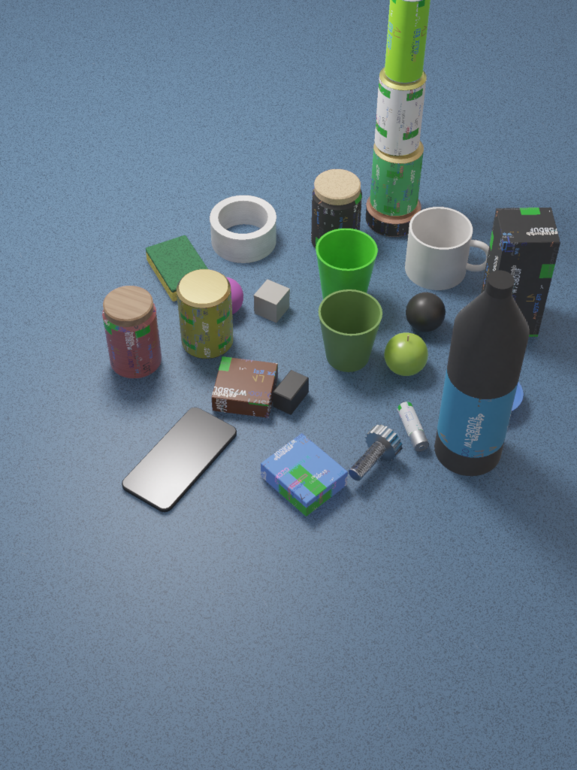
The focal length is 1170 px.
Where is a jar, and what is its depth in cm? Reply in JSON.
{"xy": [335, 203], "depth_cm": 170.2}
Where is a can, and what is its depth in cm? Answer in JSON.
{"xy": [396, 182], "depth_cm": 173.6}
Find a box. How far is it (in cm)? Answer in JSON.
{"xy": [525, 257], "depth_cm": 155.8}
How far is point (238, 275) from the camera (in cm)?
175.7
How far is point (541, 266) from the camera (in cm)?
157.1
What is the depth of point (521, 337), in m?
1.35
